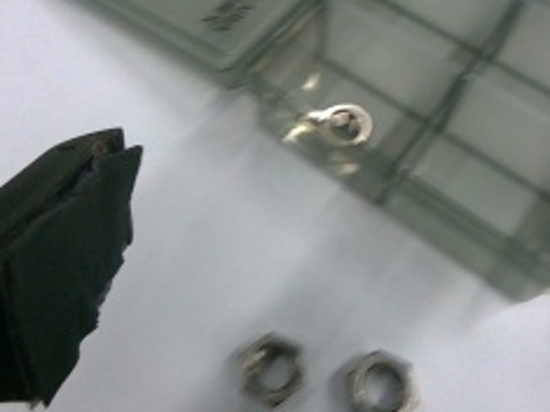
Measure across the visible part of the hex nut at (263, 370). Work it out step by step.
True span ≈ 1.9 cm
Edges: (243, 372), (301, 367)
Span in the image = √((301 − 243)² + (372 − 367)²) = 58 px
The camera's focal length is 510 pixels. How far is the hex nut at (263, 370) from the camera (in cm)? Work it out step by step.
Distance = focal length × true span / span in the image = 510 × 1.9 / 58 = 16.7 cm
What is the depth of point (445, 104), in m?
0.201
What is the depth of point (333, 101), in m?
0.225
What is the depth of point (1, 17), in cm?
25.1
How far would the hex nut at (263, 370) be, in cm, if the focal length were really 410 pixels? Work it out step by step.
Distance = focal length × true span / span in the image = 410 × 1.9 / 58 = 13.4 cm
